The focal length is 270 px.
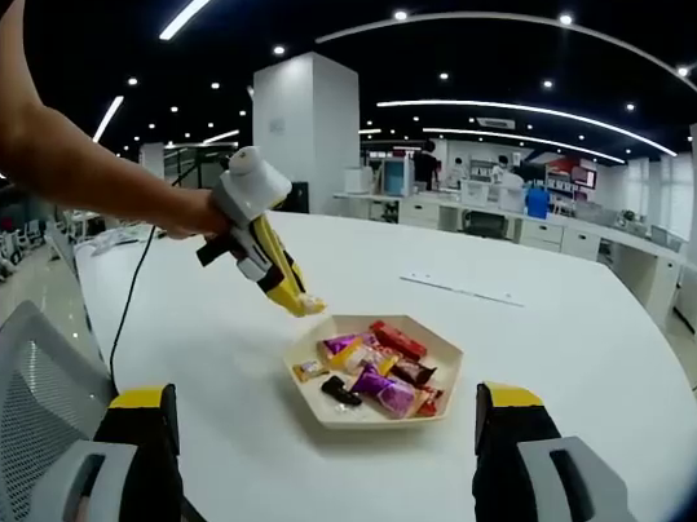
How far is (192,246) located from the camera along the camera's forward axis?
0.891m

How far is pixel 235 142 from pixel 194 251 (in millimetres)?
5089

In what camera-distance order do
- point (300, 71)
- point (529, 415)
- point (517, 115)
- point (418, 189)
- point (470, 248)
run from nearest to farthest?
point (529, 415)
point (470, 248)
point (300, 71)
point (418, 189)
point (517, 115)

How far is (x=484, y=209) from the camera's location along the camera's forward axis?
2.129 m

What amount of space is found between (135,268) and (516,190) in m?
2.666

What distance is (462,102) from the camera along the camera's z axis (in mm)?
4176

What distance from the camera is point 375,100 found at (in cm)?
471.9

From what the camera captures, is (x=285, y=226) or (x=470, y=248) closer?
(x=470, y=248)

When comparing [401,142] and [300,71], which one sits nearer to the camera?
[300,71]

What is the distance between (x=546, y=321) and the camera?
1.380 ft

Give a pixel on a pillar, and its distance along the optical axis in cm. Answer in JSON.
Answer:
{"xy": [300, 132], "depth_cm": 276.5}

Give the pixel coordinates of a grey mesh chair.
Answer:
(16, 403)

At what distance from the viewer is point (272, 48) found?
259.4 centimetres

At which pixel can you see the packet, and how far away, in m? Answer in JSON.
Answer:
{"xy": [305, 302], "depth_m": 0.354}

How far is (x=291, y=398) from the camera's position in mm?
273

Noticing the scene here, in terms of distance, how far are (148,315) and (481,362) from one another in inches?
22.63

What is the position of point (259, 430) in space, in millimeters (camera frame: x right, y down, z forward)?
(-86, 170, 224)

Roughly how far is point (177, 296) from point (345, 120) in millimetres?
3233

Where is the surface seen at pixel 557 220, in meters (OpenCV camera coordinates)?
(2.009, -0.393, 2.021)

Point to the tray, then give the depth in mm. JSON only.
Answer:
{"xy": [374, 410], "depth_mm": 254}

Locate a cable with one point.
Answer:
(129,295)

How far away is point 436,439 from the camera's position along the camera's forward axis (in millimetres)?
218
